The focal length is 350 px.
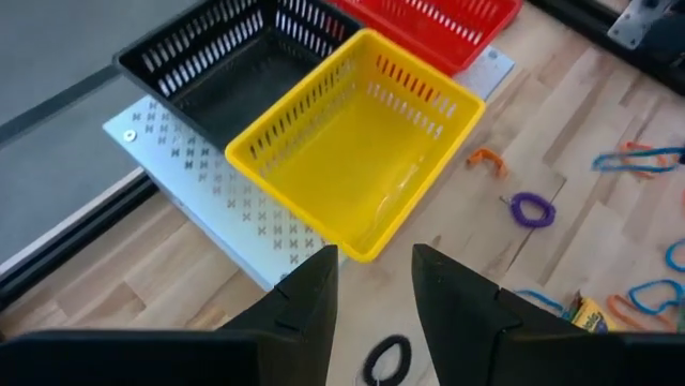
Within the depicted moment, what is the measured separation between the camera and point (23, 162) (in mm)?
1275

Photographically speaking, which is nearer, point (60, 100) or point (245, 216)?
point (245, 216)

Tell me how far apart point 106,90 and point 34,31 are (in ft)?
1.609

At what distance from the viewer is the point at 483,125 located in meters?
0.487

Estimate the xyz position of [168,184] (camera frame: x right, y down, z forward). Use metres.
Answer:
(-0.133, -0.009, 0.259)

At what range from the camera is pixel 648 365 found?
3.6 cm

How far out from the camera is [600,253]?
0.424 metres

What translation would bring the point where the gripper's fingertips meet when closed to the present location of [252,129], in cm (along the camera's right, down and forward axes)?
(-6.9, -6.2, 11.0)

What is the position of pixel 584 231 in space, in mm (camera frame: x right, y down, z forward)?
(303, 44, 435)

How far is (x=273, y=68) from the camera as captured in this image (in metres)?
0.316

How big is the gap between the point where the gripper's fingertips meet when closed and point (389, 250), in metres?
0.296

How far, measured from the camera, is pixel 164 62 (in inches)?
10.35

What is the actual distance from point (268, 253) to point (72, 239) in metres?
0.252

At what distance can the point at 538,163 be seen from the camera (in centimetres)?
47.0

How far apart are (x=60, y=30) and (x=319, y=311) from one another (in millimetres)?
2106

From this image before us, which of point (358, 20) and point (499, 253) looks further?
point (499, 253)

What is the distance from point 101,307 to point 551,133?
596mm

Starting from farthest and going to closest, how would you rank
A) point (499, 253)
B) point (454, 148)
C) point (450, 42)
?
point (499, 253)
point (450, 42)
point (454, 148)

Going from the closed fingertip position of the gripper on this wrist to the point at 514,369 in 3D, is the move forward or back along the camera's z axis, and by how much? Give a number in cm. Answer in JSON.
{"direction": "back", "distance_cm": 5.5}

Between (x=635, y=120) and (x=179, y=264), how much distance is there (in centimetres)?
66.2

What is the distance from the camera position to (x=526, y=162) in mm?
469

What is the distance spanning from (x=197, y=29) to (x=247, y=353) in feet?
0.979

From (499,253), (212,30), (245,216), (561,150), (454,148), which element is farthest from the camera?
(561,150)

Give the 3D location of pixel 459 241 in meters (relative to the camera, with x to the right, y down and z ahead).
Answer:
(0.136, 0.054, 0.412)

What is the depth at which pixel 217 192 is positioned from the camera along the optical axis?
10.27 inches

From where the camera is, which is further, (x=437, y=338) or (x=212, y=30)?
(x=212, y=30)

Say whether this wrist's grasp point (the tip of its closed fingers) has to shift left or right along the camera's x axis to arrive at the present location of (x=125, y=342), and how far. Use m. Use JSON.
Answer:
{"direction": "left", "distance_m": 0.032}
